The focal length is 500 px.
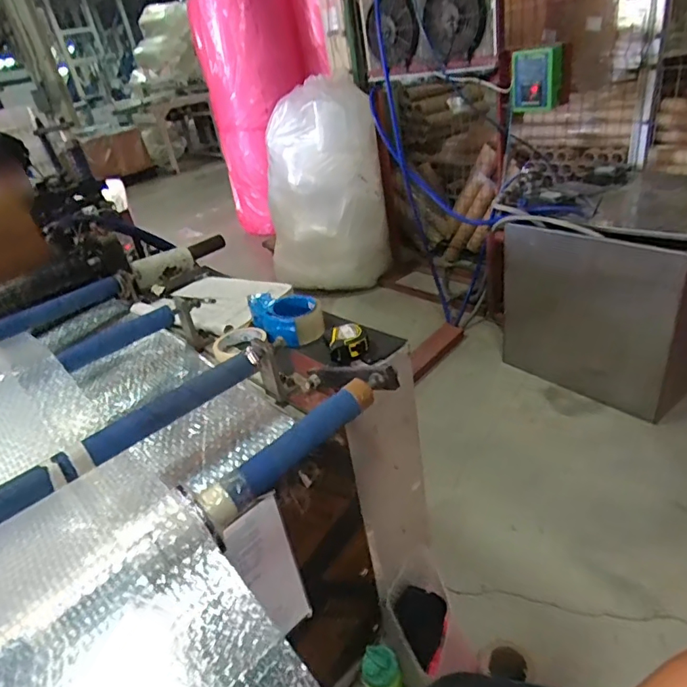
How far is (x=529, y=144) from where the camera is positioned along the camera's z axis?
7.107 ft

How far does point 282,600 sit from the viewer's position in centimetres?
76.4

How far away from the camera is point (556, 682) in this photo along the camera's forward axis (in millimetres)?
1059

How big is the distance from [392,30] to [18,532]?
6.863 feet

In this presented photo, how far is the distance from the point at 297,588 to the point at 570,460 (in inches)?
41.85

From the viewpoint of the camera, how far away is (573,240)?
1.51m

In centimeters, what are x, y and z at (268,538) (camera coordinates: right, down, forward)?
(-10.4, 27.3, 69.7)

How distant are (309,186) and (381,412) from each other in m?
1.69

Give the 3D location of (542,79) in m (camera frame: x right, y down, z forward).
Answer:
(0.653, -0.868, 1.637)

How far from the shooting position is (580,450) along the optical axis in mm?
1544

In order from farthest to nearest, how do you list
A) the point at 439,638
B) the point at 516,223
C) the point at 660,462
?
the point at 516,223 → the point at 660,462 → the point at 439,638

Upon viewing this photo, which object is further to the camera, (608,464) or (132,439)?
(608,464)

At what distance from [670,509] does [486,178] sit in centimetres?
165.5

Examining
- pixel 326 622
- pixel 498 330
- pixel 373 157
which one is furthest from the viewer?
pixel 373 157

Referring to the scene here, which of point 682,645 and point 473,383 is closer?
point 682,645

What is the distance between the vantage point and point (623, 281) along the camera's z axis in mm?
1625

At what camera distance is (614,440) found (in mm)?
1528

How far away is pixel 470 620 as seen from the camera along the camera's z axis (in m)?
1.17

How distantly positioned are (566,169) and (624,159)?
0.25 meters

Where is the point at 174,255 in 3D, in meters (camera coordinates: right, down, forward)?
(-0.433, -0.225, 1.277)

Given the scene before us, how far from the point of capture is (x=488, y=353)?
81.89 inches

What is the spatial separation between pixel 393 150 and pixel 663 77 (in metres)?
1.10

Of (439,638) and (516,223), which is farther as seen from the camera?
(516,223)
